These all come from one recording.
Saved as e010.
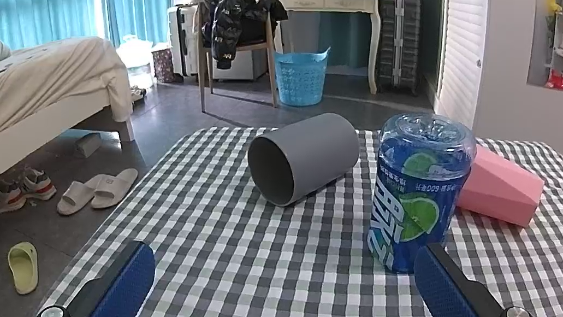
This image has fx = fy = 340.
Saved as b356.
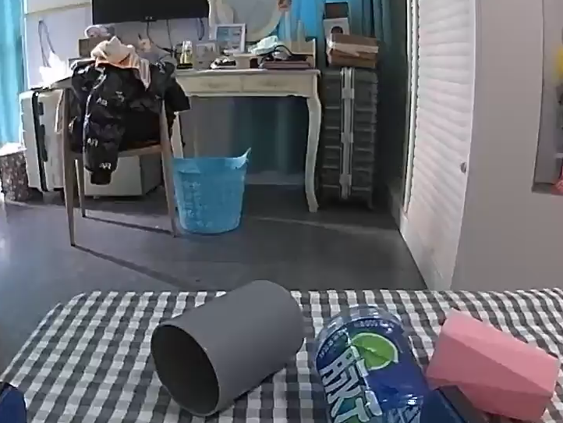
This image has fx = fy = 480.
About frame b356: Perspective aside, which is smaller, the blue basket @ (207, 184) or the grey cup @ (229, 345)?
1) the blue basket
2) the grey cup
2
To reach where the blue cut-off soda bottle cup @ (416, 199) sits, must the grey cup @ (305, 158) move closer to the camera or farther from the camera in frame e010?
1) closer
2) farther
1
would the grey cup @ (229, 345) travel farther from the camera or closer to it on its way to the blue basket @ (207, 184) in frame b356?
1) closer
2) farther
2
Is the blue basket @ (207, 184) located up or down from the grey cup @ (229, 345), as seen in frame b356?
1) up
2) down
1
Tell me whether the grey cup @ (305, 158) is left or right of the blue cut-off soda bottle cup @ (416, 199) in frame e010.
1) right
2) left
2
